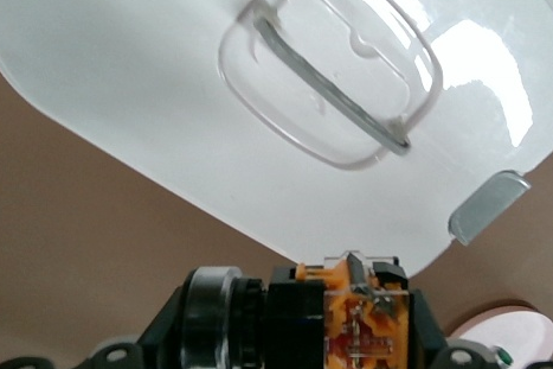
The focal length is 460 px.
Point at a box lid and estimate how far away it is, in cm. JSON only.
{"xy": [182, 61], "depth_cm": 24.2}
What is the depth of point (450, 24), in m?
0.261
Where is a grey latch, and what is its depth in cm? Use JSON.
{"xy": [488, 207], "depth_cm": 32.3}
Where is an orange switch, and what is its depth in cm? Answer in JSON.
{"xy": [308, 339], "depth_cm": 12.9}
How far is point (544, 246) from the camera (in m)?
0.589
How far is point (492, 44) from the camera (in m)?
0.271
